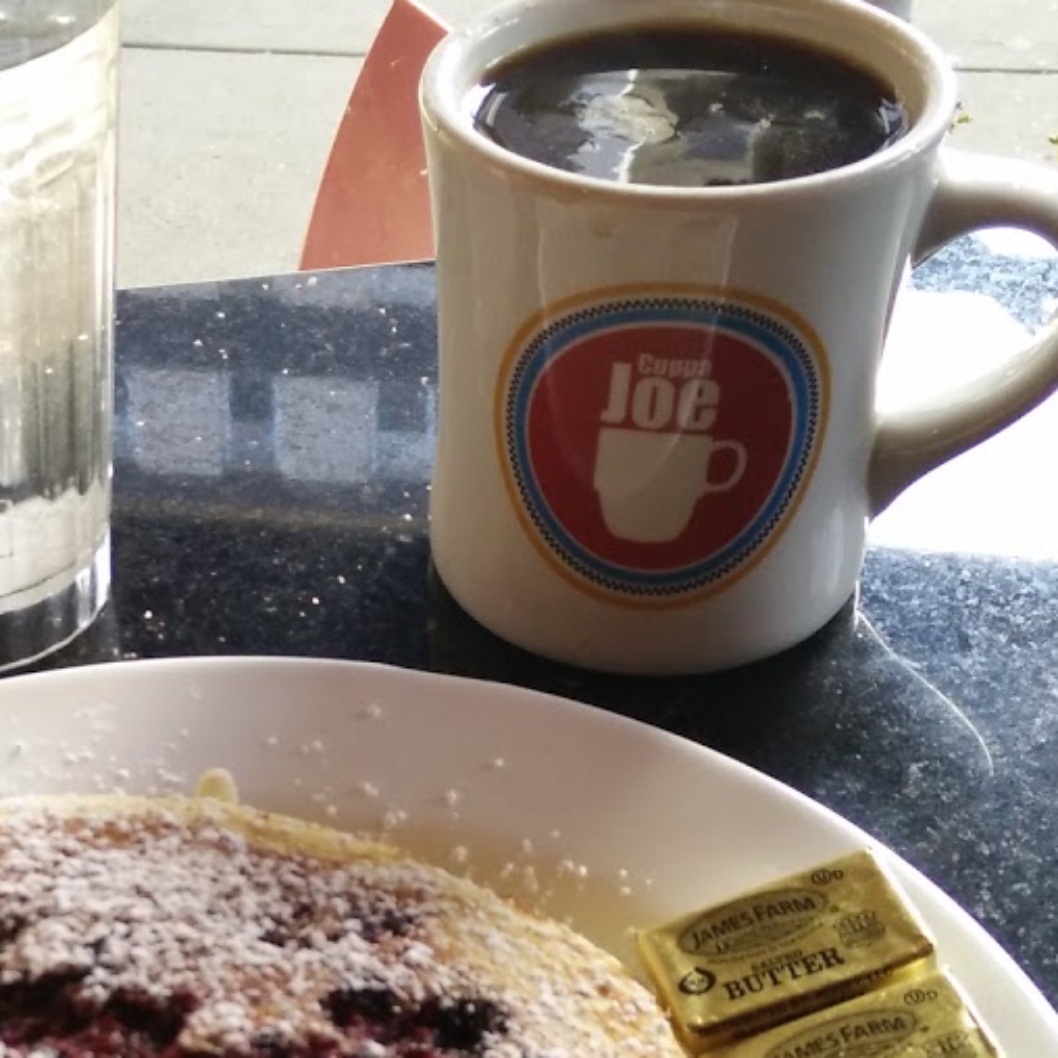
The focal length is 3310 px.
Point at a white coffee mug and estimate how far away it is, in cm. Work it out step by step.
Position in the image: (704, 344)
Edge pixels: (511, 638), (904, 23)
Span in the image = √((904 - 511)² + (638 - 23)²) = 730 px
Actual span ≈ 11.9 cm
Distance = focal length × actual span / span in the image = 3310 × 11.9 / 730 = 54.0 cm
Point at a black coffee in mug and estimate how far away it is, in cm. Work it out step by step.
Position in the image: (688, 107)
Edge pixels: (477, 105), (904, 113)
Span in the image = √((904 - 477)² + (113 - 105)²) = 427 px
Actual span ≈ 7.0 cm
Distance = focal length × actual span / span in the image = 3310 × 7.0 / 427 = 54.3 cm
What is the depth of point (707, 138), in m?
0.53
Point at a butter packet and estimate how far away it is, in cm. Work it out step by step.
Position in the image: (782, 950)
Edge pixels: (657, 990), (907, 911)
Span in the image = √((907 - 657)² + (990 - 911)²) = 262 px
Actual span ≈ 3.8 cm
Distance = focal length × actual span / span in the image = 3310 × 3.8 / 262 = 48.0 cm
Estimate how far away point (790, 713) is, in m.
0.58
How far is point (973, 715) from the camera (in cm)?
58.2
